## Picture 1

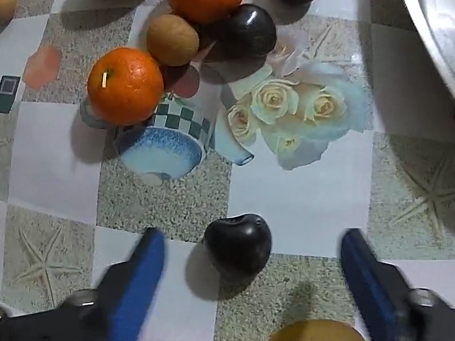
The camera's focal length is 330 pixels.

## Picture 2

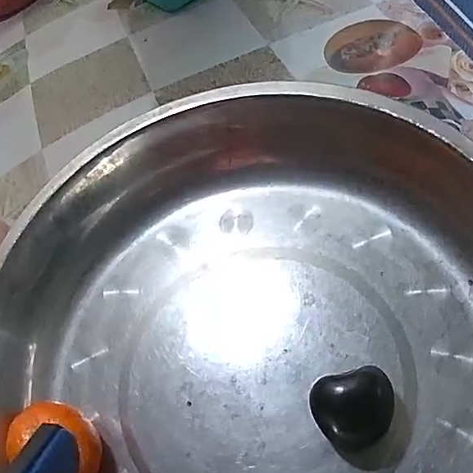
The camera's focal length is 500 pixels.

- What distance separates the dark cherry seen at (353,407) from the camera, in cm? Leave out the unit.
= 15.5
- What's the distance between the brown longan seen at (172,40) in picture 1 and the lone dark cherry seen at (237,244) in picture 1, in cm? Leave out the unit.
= 9.3
